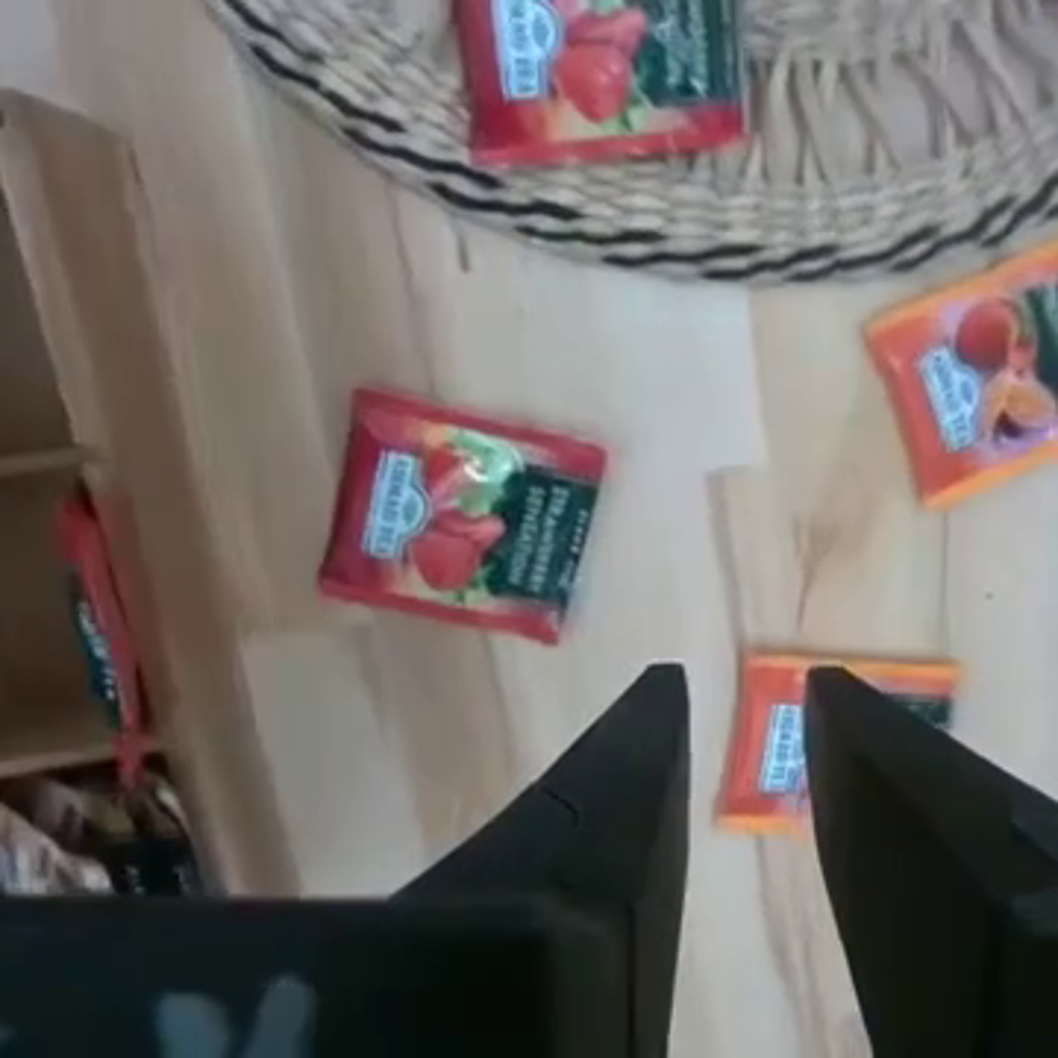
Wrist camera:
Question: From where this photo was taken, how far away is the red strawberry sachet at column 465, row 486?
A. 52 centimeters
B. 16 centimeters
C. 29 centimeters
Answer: C

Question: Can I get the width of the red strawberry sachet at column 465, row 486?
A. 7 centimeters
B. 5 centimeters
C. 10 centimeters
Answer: A

